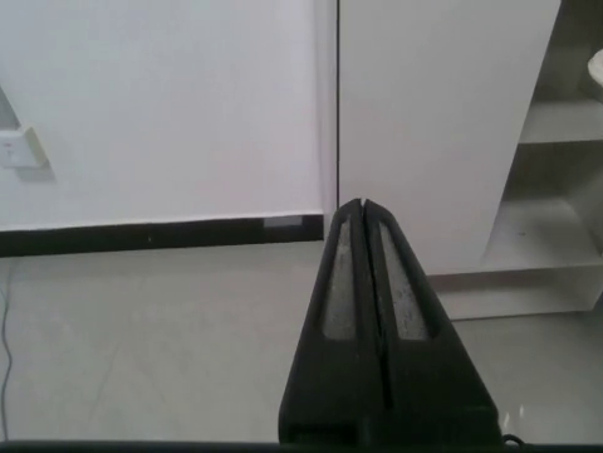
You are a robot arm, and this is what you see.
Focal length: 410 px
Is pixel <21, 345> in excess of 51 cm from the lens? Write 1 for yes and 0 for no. 1
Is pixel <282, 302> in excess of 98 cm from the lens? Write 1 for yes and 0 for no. 0
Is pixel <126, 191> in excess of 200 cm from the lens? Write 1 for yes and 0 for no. 0
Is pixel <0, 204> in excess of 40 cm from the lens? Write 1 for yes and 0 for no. 1
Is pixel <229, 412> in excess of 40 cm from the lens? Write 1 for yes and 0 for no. 1
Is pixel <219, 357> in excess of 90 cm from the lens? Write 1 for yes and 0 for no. 0
